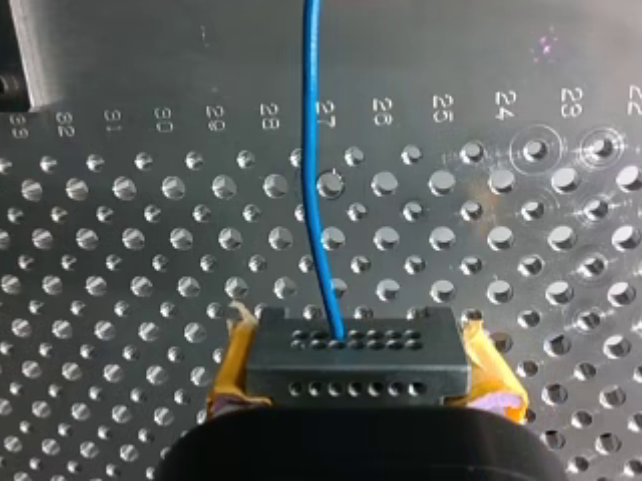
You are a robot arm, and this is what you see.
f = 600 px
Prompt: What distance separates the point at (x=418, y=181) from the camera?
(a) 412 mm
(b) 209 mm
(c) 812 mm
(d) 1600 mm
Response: (b)

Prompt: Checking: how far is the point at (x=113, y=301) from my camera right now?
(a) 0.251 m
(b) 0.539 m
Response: (a)

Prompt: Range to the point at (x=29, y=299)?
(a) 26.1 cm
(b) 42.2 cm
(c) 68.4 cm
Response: (a)

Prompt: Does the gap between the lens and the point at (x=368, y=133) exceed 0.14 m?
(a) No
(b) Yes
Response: (b)

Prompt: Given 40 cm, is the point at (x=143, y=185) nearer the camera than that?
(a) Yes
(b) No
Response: (a)

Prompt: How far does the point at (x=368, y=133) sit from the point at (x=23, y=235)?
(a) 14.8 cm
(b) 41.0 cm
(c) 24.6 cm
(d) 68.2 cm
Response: (a)

